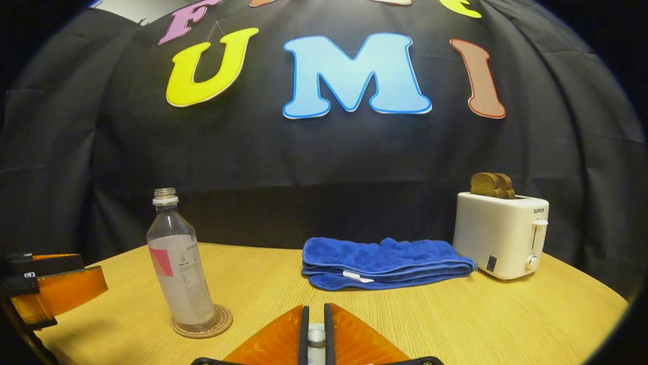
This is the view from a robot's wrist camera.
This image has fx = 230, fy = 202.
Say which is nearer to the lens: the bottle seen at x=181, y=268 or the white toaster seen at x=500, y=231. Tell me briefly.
That's the bottle.

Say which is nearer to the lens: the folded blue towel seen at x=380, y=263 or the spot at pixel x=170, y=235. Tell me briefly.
That's the spot at pixel x=170, y=235.

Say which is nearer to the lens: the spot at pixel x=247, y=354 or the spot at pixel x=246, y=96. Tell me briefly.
That's the spot at pixel x=247, y=354.

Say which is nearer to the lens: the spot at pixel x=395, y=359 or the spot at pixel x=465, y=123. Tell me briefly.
That's the spot at pixel x=395, y=359.

